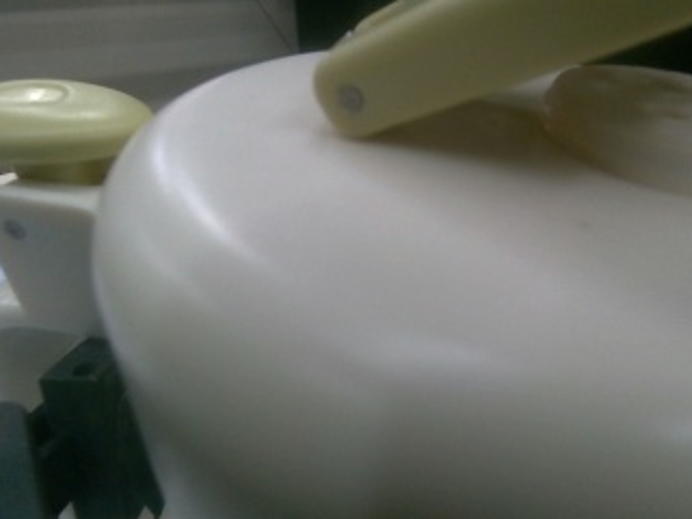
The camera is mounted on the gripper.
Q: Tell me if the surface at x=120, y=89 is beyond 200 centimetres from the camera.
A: No
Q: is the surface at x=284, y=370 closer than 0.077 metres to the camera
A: Yes
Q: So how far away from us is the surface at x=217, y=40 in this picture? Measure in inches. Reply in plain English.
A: Relative to the camera, the surface at x=217, y=40 sits at a depth of 50.7 inches.
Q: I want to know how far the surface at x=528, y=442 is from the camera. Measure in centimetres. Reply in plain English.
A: From the lens, the surface at x=528, y=442 is about 4.1 centimetres away.
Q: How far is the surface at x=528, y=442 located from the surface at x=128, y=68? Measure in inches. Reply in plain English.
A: A straight line from the surface at x=528, y=442 to the surface at x=128, y=68 would be 55.2 inches long.
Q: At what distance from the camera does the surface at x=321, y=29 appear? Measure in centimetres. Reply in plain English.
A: The surface at x=321, y=29 has a depth from the camera of 126.9 centimetres.
